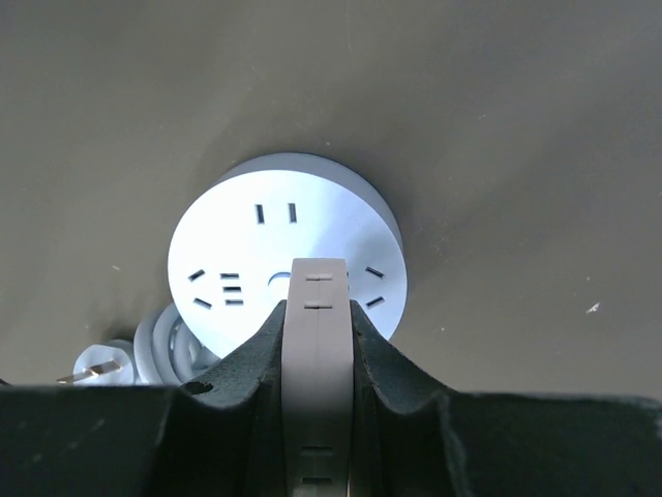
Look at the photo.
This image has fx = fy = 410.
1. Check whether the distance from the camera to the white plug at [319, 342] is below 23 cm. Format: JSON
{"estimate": true}
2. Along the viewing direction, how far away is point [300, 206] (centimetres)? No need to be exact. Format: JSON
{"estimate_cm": 15}
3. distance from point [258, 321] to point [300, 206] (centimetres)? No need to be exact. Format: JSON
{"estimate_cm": 6}
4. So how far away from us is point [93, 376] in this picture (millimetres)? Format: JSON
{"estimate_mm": 220}
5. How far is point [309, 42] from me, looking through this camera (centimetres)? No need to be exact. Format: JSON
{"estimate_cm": 15}
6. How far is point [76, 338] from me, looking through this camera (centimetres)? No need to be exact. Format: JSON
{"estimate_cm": 24}
